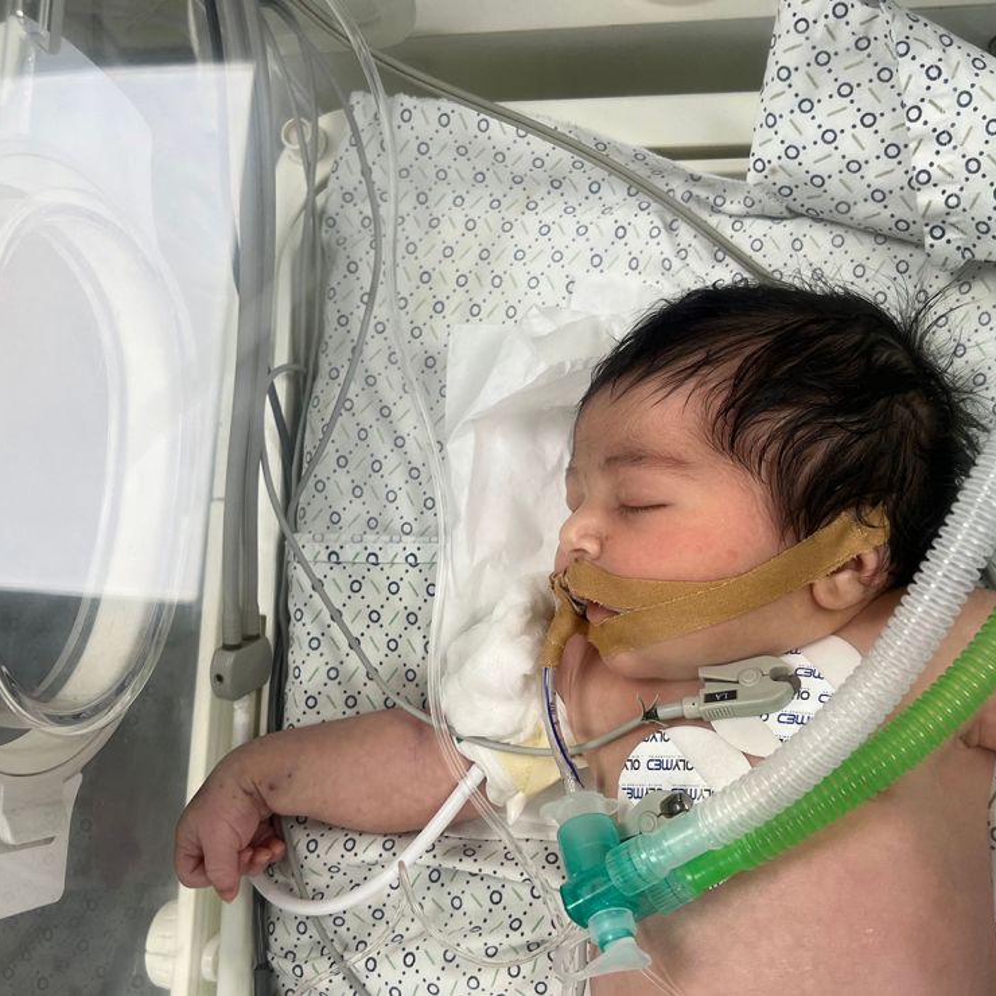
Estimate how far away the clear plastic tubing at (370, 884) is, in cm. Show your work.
Edge pixels: (257, 892), (485, 777)
Actual size ≈ 7.7 cm
Apparent size = sqrt((485 - 257)^2 + (892 - 777)^2) = 255 px
Focal length ≈ 1140 px
Depth = focal length * actual size / apparent size = 1140 * 7.7 / 255 = 34.4 cm
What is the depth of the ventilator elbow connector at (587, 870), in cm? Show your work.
Edge pixels: (588, 790), (588, 979)
Actual size ≈ 4.4 cm
Apparent size = 979 - 790 = 189 px
Depth = focal length * actual size / apparent size = 1140 * 4.4 / 189 = 26.5 cm
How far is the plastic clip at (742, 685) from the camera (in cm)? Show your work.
Edge pixels: (685, 705), (799, 684)
Actual size ≈ 3.1 cm
Apparent size = sqrt((799 - 685)^2 + (705 - 684)^2) = 116 px
Depth = focal length * actual size / apparent size = 1140 * 3.1 / 116 = 30.5 cm
